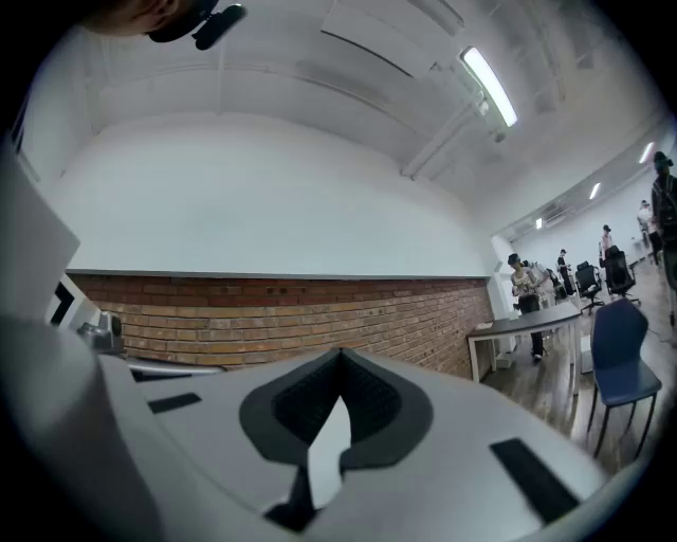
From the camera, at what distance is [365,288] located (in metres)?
1.137

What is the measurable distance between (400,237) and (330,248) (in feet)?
2.228

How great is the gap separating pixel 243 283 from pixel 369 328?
0.837 metres

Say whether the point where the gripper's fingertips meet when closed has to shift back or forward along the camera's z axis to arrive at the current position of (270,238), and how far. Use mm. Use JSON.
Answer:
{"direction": "forward", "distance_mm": 714}

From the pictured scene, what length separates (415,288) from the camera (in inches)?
54.02

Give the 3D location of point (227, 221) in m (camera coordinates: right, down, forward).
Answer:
(-0.622, -0.266, 0.746)

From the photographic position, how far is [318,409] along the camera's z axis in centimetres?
7.6

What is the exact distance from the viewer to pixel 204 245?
654mm

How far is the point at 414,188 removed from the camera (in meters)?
1.823

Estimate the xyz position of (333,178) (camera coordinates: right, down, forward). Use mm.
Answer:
(-67, -769, 1226)

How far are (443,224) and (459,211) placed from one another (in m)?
1.135

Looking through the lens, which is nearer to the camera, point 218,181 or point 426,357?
point 218,181

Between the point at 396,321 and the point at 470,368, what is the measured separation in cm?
135.5

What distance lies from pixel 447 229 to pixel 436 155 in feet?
3.164

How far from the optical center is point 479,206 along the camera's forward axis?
2317 mm

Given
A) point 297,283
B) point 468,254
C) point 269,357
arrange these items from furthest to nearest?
point 468,254
point 297,283
point 269,357

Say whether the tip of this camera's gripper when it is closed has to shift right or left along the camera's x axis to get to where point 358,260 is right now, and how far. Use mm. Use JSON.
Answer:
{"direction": "right", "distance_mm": 112}

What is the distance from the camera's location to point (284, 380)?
2.55 inches

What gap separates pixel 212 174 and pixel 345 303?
1.245 meters

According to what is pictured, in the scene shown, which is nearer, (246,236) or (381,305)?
(246,236)

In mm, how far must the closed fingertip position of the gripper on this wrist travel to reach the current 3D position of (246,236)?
858

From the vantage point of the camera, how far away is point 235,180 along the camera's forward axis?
0.843m

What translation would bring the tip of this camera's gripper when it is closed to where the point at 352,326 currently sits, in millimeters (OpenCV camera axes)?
(78, 310, 887)

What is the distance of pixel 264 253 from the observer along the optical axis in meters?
0.780

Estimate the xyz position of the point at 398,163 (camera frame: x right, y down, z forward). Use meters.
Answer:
(0.801, -1.515, 1.949)

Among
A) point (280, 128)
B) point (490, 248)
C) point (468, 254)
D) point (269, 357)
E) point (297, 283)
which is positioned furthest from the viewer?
point (490, 248)
